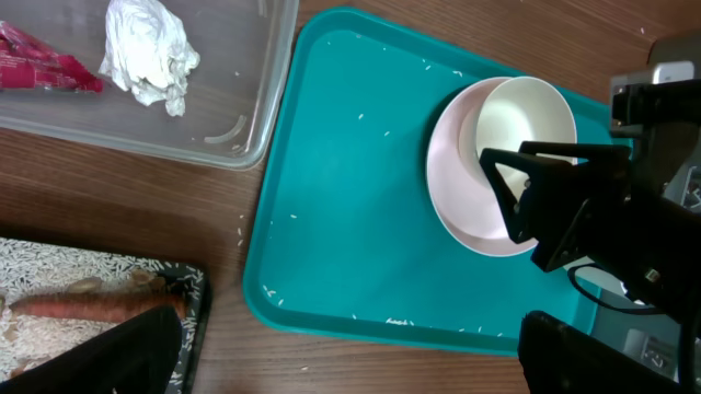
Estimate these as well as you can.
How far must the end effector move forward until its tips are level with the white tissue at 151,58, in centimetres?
20.4 cm forward.
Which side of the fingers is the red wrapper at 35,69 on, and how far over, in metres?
Probably 0.223 m left.
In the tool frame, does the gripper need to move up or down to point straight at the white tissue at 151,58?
Go up.
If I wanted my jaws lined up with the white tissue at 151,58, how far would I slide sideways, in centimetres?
Close to 14.5 cm left.
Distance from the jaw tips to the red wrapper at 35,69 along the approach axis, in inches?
Close to 7.6 in.
